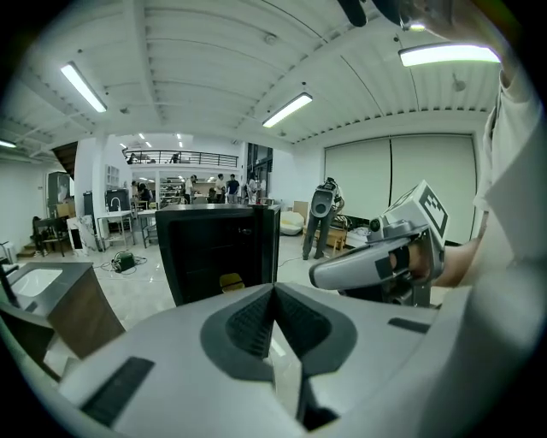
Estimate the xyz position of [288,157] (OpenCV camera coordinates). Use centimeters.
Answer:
(53.8, -206.7, 409.1)

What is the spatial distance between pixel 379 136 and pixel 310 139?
6.153 feet

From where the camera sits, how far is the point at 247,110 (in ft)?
7.180

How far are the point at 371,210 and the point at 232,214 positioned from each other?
9.912 feet

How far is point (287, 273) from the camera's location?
5.742 ft

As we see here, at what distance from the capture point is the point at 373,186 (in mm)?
2313

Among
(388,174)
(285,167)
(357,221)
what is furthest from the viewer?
(285,167)

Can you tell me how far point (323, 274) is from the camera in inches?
3.98

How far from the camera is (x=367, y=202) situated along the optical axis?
2450 mm

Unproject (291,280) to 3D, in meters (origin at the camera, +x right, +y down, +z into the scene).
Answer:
(0.256, 0.811, 1.603)

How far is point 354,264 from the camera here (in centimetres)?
9.3

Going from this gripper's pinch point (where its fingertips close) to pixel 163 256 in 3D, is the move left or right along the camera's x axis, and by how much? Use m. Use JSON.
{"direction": "left", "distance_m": 0.346}

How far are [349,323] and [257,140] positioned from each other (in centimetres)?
398.9

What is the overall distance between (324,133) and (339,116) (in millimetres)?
818

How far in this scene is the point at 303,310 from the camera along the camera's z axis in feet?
0.219

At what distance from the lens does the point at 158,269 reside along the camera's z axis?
1479 mm

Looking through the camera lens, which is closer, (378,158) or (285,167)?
(378,158)

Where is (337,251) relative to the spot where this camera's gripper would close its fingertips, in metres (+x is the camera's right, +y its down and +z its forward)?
(1.337, 0.633, 2.365)

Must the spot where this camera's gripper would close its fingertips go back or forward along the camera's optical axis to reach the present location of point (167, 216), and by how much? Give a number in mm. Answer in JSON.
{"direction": "forward", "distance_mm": 205}

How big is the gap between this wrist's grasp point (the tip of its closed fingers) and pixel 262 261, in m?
0.429

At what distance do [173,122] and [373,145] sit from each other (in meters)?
4.574

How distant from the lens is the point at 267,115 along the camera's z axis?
91.83 inches

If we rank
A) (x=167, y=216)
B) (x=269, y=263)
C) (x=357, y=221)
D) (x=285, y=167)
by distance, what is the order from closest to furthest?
(x=167, y=216) → (x=269, y=263) → (x=357, y=221) → (x=285, y=167)

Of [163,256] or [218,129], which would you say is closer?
[163,256]

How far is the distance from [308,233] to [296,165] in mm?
2667

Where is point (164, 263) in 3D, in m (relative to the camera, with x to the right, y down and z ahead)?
(-0.341, 0.139, 0.326)

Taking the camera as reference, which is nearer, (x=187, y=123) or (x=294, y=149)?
(x=187, y=123)
